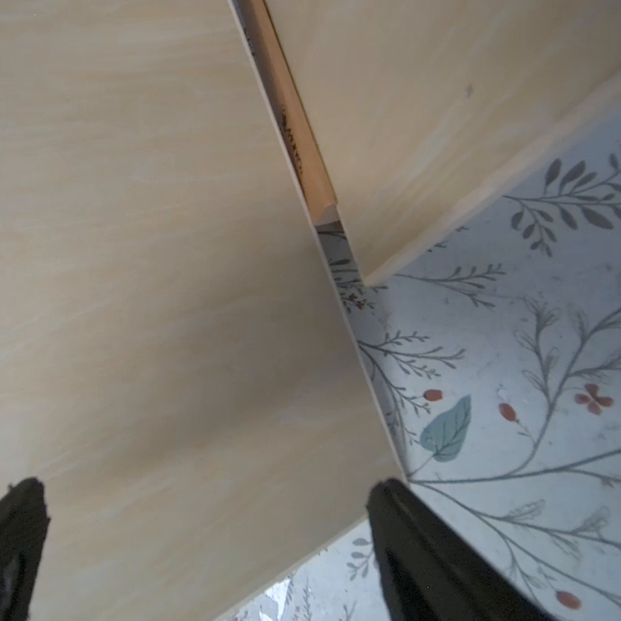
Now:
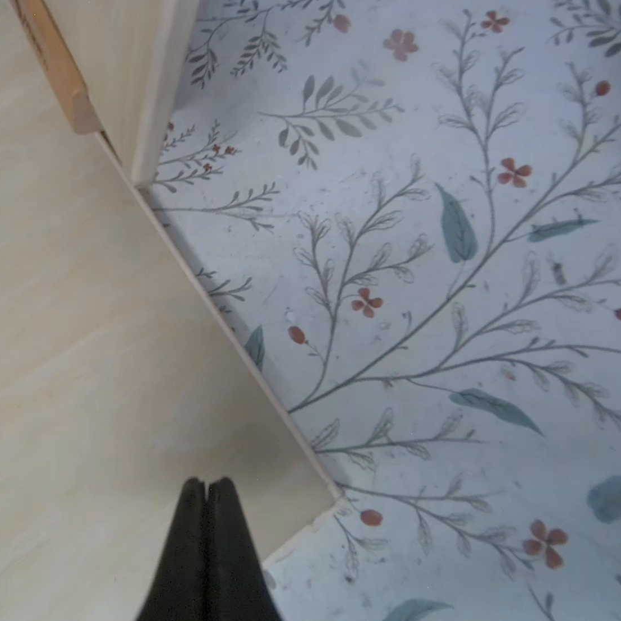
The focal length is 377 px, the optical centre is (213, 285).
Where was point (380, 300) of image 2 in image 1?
[611, 400]
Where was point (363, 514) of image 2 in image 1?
[559, 594]
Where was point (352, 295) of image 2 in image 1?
[577, 388]
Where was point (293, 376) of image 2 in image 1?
[499, 448]
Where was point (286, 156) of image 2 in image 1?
[518, 239]
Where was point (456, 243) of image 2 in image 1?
out of view
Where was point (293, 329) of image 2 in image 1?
[503, 405]
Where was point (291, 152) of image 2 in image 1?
[524, 236]
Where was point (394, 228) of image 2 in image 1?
out of view
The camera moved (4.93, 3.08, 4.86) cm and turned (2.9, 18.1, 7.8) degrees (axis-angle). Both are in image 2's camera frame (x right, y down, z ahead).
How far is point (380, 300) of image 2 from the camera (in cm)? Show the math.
Same point in image 1: (611, 400)
Lens distortion: small, but non-square pixels can throw off triangulation
Depth ~ 16.5 cm
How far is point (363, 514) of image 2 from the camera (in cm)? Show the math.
Same point in image 1: (559, 594)
Lens distortion: small, but non-square pixels can throw off triangulation
Depth ~ 14.8 cm
